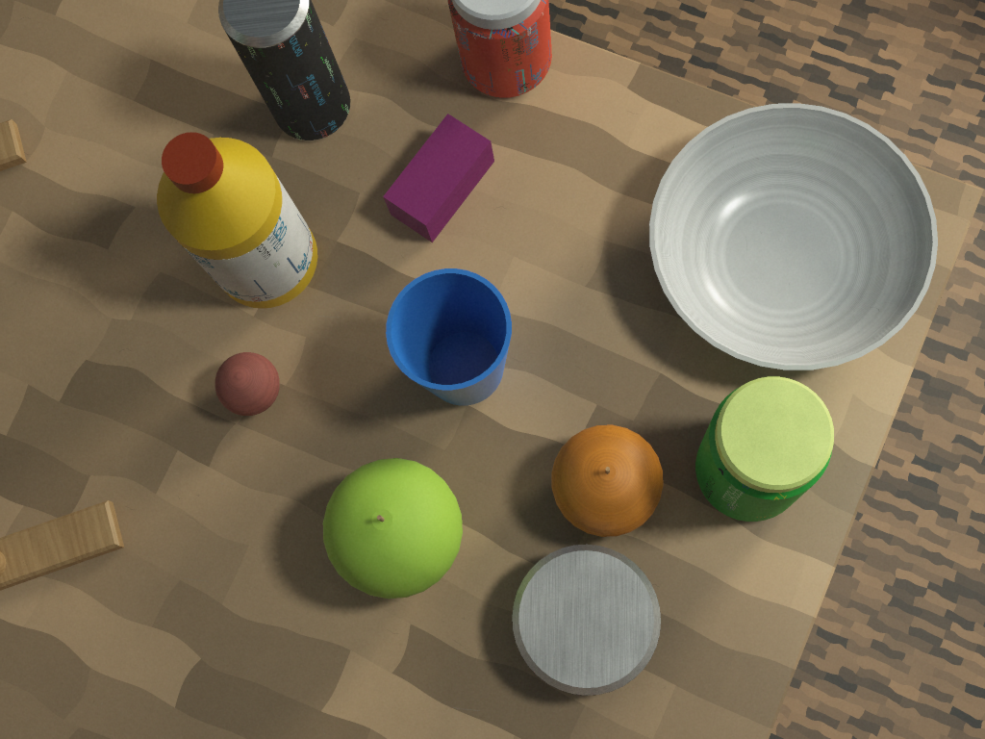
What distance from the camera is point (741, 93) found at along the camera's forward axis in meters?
1.791

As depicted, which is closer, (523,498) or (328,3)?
(523,498)

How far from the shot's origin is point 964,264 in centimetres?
170.2

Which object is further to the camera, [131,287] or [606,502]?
[131,287]

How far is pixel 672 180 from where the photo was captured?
0.760m

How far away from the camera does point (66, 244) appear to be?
824mm

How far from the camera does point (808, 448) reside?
63.5 centimetres

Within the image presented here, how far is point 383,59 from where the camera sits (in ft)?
2.754

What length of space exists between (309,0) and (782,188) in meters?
0.317

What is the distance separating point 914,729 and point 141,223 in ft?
3.931

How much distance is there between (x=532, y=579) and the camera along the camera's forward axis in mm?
710

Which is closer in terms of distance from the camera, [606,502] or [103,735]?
[606,502]

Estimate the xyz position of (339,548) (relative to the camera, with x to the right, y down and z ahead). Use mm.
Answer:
(-86, 101, 694)

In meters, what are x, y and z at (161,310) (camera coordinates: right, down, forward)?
(-0.217, -0.039, 0.807)

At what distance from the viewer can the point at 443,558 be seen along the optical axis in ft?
2.295

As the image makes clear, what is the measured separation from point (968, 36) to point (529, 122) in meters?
1.215

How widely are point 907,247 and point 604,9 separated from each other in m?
1.190
